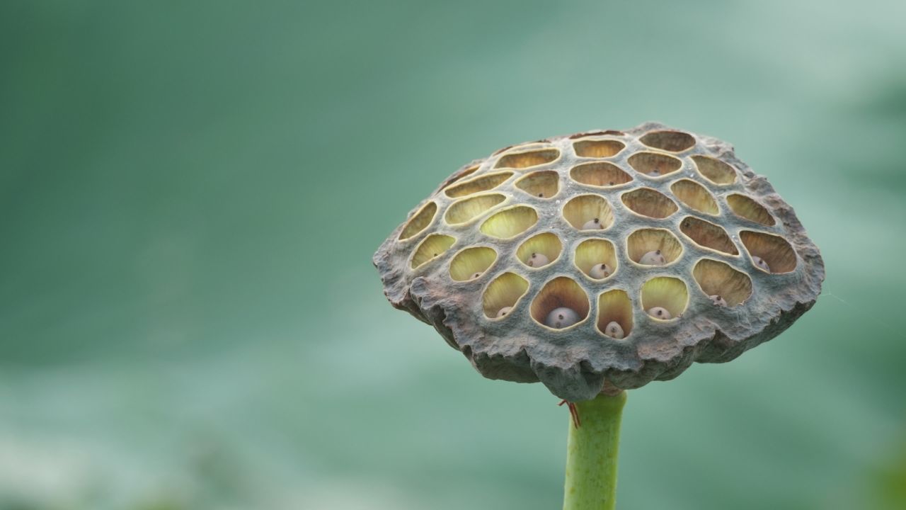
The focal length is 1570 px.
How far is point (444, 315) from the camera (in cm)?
35.6
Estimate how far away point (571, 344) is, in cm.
34.1
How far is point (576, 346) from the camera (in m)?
0.341
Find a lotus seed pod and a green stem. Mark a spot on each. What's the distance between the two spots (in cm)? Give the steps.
Lotus seed pod: at (624, 235), depth ≈ 35.6 cm
Green stem: at (594, 454), depth ≈ 38.0 cm
Offset across the image ≈ 5.3 cm
Depth offset = 38.0 - 35.6 = 2.4 cm
Distance = √(offset across the image² + depth offset²) = √(5.3² + 2.4²) = 5.8 cm
